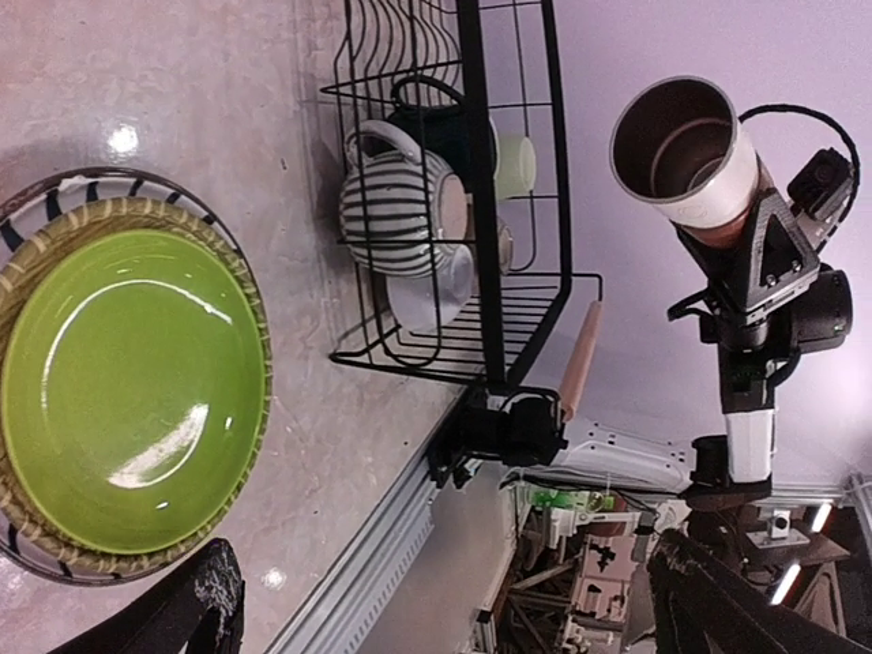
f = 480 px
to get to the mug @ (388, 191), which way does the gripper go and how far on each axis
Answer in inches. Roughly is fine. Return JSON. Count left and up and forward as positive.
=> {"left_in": 1, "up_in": 1, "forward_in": 11}
